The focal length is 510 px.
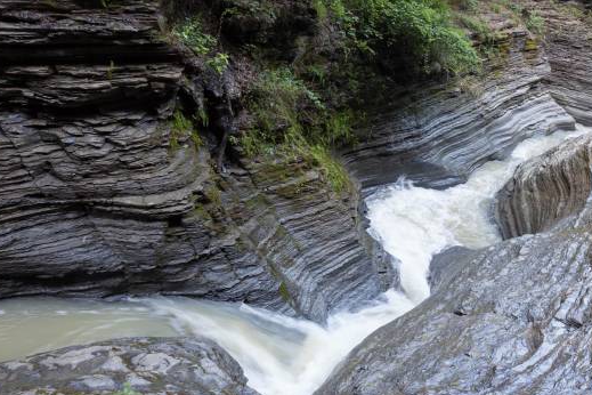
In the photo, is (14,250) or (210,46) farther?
(210,46)

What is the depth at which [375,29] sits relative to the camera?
30.5 ft

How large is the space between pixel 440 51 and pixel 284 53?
3700 mm

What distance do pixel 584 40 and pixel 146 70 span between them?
1451 centimetres

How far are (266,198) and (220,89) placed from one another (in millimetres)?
1547

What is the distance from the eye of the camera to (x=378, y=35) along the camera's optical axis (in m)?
9.23

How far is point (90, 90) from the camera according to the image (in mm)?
5301

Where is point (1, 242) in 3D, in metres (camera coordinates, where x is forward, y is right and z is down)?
(5.16, -2.96, 0.45)

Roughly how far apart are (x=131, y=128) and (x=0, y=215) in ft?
5.17

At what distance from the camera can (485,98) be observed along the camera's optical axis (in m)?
12.0

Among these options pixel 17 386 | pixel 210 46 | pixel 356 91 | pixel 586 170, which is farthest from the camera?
pixel 356 91

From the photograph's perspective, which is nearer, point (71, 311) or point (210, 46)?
point (71, 311)

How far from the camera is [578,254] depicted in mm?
5527

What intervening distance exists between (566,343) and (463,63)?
7.82m

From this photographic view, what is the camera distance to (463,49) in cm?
1017

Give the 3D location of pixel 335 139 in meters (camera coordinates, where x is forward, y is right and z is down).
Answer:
(9.32, 0.74, -1.06)

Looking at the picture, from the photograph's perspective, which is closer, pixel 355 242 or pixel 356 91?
pixel 355 242

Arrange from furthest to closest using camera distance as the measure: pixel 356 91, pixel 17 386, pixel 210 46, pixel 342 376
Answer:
pixel 356 91
pixel 210 46
pixel 342 376
pixel 17 386

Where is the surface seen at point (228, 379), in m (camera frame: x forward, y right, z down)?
(4.28, -0.57, 1.54)

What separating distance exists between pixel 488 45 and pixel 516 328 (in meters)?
9.76

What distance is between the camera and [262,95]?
7345 mm

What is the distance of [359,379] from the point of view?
4.83 m

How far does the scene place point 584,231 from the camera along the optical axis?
6047mm
